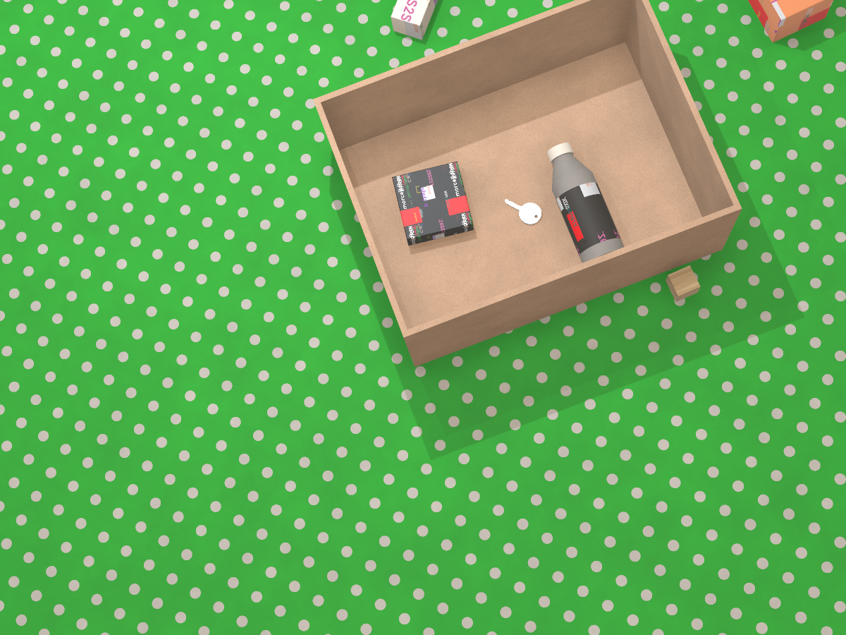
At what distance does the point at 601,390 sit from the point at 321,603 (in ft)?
1.364

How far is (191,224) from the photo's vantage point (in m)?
1.868

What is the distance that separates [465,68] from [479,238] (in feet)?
0.685

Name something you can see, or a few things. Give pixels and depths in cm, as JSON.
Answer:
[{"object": "block", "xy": [682, 283], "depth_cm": 178.0}, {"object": "key", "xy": [527, 212], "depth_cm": 183.6}]

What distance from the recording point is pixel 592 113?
6.109 feet

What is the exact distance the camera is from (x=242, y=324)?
1835 millimetres

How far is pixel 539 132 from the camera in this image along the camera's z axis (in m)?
1.861

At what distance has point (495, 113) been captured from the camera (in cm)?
187.1

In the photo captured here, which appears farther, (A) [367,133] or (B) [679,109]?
(A) [367,133]

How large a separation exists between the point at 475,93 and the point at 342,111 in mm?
193

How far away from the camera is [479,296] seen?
1820 millimetres

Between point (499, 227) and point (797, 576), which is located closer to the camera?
point (797, 576)

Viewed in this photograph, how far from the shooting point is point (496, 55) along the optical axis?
5.805 feet

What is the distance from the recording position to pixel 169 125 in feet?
6.232

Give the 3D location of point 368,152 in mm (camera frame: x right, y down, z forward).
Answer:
(-68, -206, 1870)

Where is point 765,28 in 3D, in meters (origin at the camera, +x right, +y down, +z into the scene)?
(0.429, -0.362, 1.871)

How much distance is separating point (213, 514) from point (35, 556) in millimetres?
219
